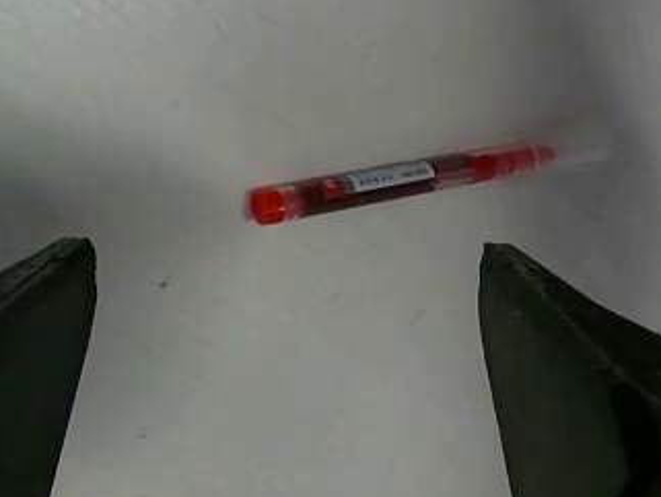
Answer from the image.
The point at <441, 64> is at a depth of 23.8 cm.
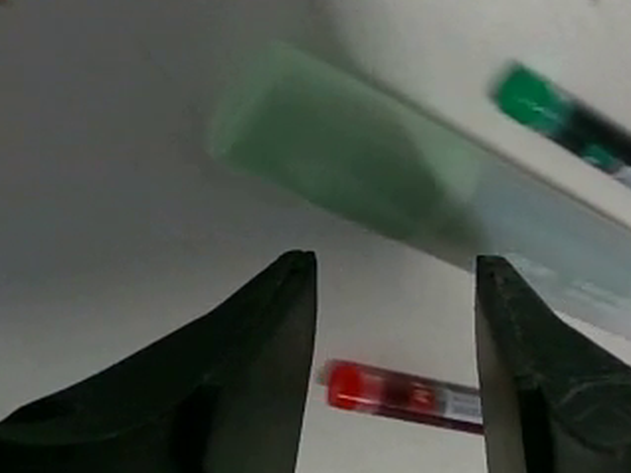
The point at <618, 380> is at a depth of 8.2 cm.
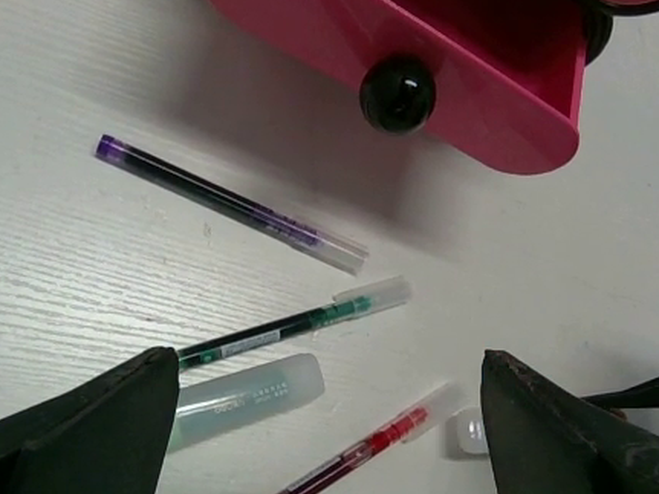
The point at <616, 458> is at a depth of 7.7 cm.
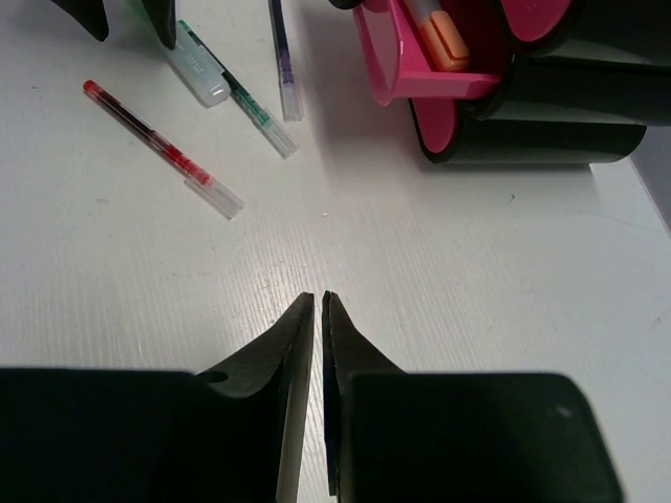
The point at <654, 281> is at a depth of 38.0 cm.
